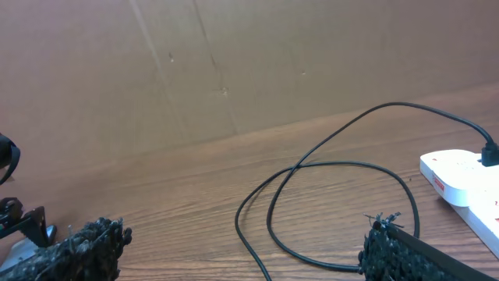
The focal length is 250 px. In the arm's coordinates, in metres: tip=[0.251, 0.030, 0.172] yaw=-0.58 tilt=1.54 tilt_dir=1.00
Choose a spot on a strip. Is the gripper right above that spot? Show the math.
Strip: at (460, 176)
Going straight down, the gripper lands: below the image
Offset right in the image ~ 0.197 m
Offset up in the image ~ 0.157 m
Image right, in the arm's axes = (cos(yaw), sin(yaw)) = (cos(-0.58), sin(-0.58)) = (0.836, -0.548)
Image up, in the arm's axes = (-sin(yaw), cos(yaw)) = (0.548, 0.836)
Move = offset right * image right + offset up * image up = 0.197 * (0.836, -0.548) + 0.157 * (0.548, 0.836) = (0.251, 0.023) m
Target = tip + move = (0.251, 0.030) + (0.251, 0.023) = (0.502, 0.053) m
Distance to move = sqrt(0.251**2 + 0.023**2) = 0.252 m
Lined up (within 0.02 m)? 0.252 >= 0.02, so no
